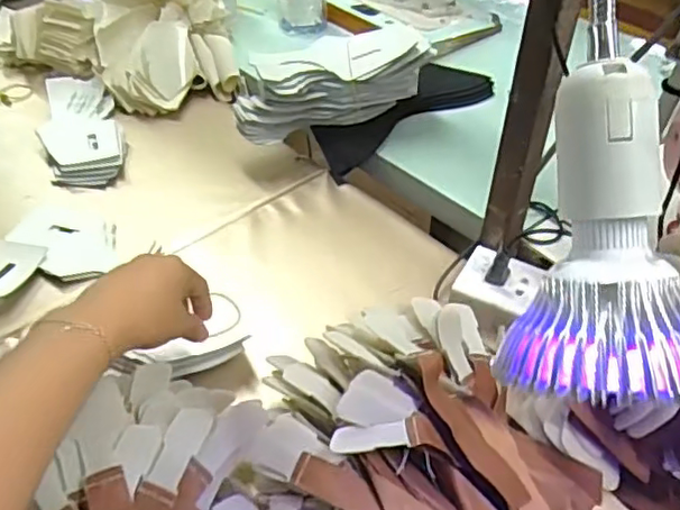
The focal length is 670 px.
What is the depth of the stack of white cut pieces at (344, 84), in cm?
81.8
